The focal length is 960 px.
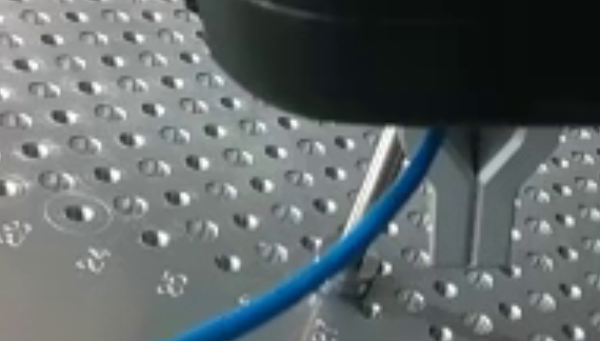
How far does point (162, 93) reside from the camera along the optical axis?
1.038ft

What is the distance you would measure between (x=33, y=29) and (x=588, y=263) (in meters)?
0.20

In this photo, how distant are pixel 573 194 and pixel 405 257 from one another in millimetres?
89

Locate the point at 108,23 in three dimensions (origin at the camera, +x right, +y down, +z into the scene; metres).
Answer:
(-0.066, -0.051, 0.344)

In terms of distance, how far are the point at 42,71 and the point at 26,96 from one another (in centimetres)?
1.7

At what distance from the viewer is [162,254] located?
25.1 cm

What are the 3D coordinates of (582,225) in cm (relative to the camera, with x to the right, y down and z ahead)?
(9.7, 1.9, 32.1)

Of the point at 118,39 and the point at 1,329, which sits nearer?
the point at 1,329

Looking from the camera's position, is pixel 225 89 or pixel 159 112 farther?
pixel 225 89

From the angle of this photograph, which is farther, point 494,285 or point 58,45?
point 58,45

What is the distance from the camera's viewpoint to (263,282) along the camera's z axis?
252mm

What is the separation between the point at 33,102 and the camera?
0.29 metres

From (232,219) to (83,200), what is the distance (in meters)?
0.04

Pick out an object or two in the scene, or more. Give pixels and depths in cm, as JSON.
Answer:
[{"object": "thin metal rod", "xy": [374, 175], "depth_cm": 24.2}]

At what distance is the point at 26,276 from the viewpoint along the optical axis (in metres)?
0.23

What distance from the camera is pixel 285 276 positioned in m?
0.26

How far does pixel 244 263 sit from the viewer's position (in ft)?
0.84

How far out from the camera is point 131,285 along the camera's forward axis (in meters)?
0.24
